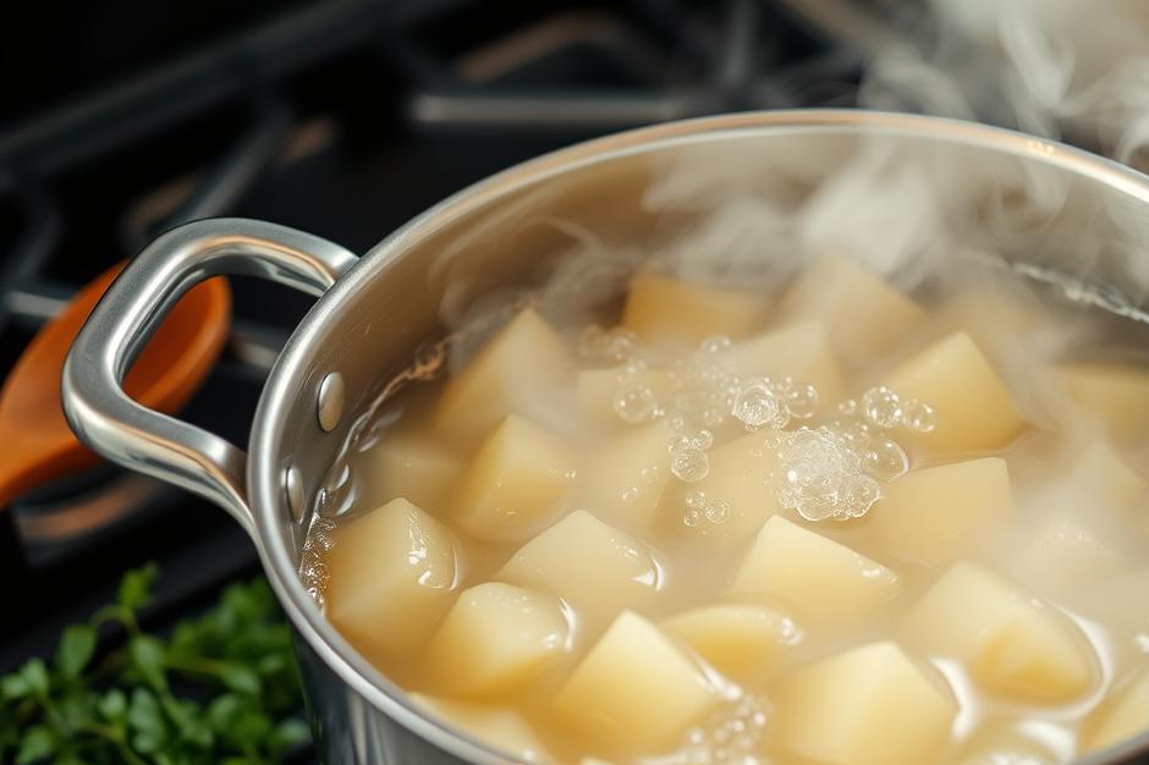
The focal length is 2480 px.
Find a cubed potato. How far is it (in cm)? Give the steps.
Pixel: (1001, 634)
Endpoints: (921, 596), (1093, 680)
Size in pixels = √((1093 - 921)² + (680 - 596)²) = 191 px
True size ≈ 4.4 cm
Distance = focal length · true size / size in pixels = 2480 · 4.4 / 191 = 57.1 cm
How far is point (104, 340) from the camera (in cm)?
54.6
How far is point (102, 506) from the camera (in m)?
0.72
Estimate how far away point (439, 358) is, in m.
0.66
